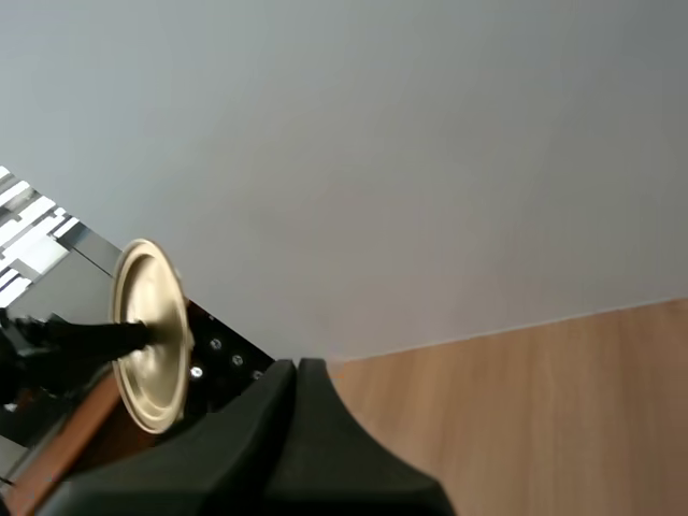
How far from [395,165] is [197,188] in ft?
0.85

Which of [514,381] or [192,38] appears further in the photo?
[514,381]

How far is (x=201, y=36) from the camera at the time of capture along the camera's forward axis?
0.36m

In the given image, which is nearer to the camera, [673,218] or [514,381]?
[673,218]

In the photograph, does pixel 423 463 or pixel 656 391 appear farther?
pixel 423 463

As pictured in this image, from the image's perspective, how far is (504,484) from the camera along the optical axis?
1.337 feet

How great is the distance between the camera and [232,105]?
408mm

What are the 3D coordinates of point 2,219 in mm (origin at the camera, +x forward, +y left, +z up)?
(1858, 1548, 191)

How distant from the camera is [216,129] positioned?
43.7cm

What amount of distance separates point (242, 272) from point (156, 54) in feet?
1.10

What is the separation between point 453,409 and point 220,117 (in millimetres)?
428

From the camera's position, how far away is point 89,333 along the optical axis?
0.35 meters

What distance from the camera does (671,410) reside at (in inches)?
13.84

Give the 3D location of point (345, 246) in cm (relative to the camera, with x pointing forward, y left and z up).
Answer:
(52.3, 0.1, 1.9)

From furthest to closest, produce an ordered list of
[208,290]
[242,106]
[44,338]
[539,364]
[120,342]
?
[208,290], [539,364], [242,106], [120,342], [44,338]

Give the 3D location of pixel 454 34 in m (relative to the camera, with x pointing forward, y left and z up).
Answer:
(0.307, -0.080, 0.169)

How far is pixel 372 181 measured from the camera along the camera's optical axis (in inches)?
17.03

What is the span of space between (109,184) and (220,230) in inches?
6.68

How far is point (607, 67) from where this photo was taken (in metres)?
0.29

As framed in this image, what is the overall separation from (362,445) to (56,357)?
0.35m

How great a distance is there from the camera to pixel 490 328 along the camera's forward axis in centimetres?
55.4

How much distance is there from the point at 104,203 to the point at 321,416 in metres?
0.65

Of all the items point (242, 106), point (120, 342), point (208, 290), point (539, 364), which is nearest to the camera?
point (120, 342)
